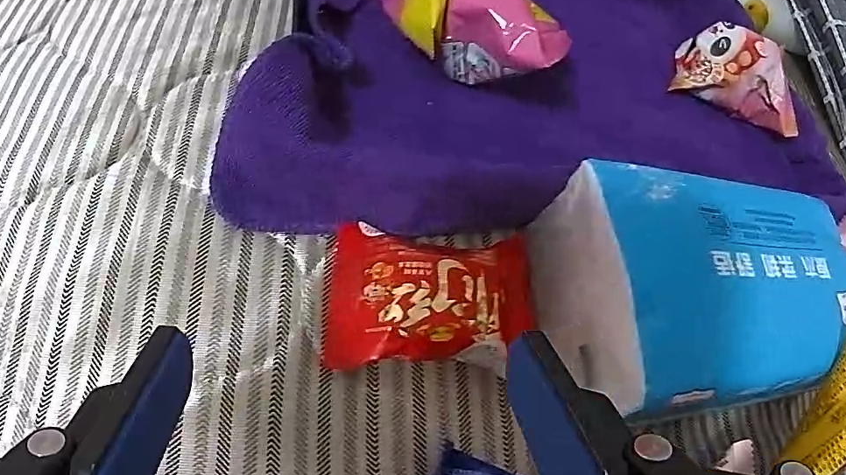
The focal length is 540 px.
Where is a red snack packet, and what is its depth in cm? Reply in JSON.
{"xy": [405, 298], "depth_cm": 17.3}
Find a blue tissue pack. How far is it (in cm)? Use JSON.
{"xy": [681, 295], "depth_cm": 14.2}
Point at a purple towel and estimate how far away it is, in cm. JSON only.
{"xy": [365, 121], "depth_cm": 23.4}
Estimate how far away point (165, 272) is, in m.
0.186
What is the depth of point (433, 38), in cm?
22.1
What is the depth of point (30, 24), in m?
0.249
